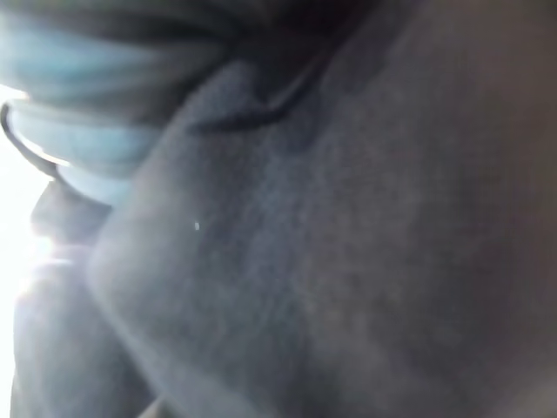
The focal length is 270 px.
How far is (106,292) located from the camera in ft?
0.195

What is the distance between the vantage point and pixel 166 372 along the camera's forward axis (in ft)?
0.178

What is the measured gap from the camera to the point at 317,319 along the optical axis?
0.070 meters

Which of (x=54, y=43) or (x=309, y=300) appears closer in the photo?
(x=54, y=43)

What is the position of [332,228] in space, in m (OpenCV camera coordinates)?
(0.017, 0.002, 0.071)

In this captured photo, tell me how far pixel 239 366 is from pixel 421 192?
59 millimetres

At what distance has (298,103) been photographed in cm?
6.8

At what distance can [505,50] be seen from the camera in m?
0.060

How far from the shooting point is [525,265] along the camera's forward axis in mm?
52

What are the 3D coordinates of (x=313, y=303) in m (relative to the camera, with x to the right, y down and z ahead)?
(0.012, 0.021, 0.070)

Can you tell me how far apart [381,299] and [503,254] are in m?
0.024

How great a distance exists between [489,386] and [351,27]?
0.092 m

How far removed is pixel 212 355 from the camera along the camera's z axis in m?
0.063

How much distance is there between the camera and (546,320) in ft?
0.184

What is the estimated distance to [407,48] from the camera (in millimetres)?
66

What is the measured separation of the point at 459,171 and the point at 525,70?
2.7 cm

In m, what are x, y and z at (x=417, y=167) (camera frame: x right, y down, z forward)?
(0.034, -0.012, 0.062)
